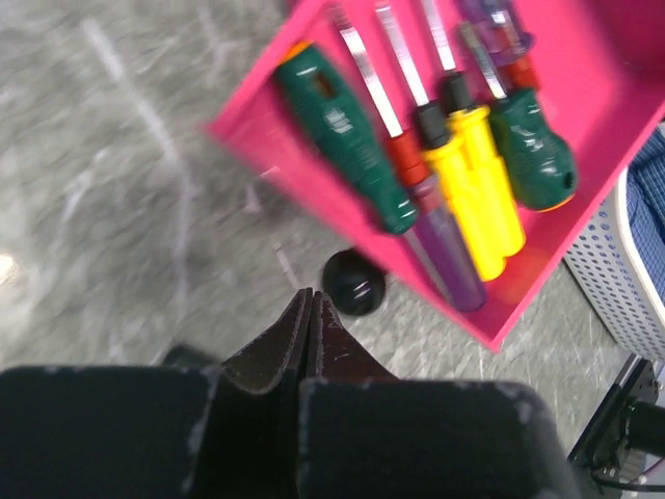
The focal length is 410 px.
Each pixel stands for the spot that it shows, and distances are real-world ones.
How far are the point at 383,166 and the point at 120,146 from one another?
0.467 feet

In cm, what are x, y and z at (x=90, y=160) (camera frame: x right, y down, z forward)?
(-12.2, -4.7, 20.5)

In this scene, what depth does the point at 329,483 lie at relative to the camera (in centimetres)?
2.9

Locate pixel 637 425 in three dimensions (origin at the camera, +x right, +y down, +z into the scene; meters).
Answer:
(0.388, 0.219, 0.509)

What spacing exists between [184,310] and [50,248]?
0.07 metres

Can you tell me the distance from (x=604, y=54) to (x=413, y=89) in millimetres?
123

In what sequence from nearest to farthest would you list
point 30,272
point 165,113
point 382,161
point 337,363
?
point 337,363
point 382,161
point 30,272
point 165,113

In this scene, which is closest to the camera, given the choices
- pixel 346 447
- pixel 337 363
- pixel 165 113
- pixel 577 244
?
pixel 346 447

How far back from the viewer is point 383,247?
188 millimetres

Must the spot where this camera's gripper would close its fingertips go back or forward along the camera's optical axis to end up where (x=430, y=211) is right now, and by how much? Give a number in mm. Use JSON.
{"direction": "forward", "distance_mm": 39}

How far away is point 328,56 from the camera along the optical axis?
14.9cm

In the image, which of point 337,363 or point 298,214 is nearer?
point 337,363

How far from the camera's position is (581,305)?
0.48 m

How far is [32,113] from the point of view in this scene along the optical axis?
0.629 feet

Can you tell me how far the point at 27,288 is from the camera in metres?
0.19

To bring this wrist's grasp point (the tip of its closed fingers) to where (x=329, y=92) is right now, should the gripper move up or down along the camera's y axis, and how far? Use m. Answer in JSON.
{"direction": "up", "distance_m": 0.076}

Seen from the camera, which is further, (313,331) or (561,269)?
(561,269)

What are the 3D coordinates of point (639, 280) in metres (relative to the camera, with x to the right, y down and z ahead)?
(0.292, 0.027, 0.381)

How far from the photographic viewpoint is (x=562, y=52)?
20.6 centimetres

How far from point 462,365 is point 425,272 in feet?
0.65

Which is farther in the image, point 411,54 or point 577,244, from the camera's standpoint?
point 577,244

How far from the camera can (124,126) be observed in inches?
8.40

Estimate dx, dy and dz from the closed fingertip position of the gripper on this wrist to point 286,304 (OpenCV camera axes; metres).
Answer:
(-0.023, 0.016, 0.116)

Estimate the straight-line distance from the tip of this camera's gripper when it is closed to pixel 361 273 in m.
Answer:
0.03

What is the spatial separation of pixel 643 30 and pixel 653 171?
0.38 meters

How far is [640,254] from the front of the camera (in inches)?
18.28

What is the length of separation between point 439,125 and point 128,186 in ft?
0.53
